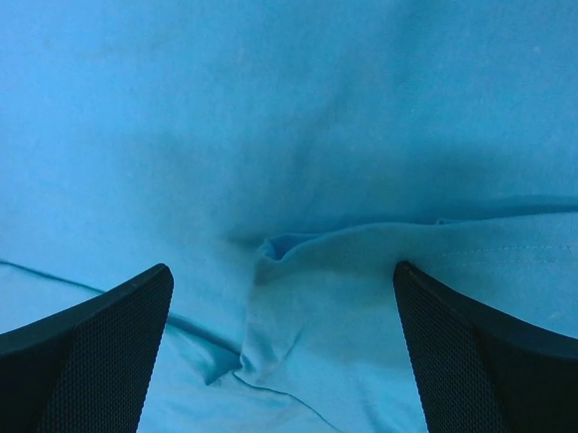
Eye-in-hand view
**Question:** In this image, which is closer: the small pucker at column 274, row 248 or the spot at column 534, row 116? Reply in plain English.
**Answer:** The spot at column 534, row 116, it seems.

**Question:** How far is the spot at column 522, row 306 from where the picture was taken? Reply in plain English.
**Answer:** 13.7 cm.

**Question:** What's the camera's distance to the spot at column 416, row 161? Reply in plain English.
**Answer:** Maybe 12.8 cm.

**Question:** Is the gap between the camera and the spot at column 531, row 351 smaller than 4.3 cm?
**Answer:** No.

